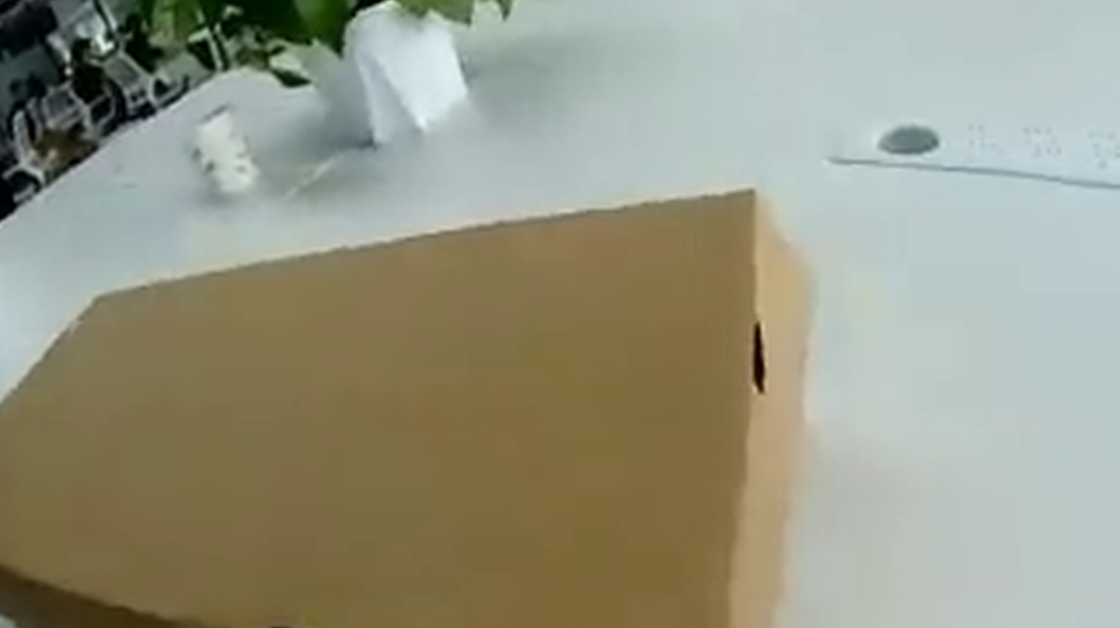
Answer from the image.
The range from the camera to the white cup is 68.6 cm.
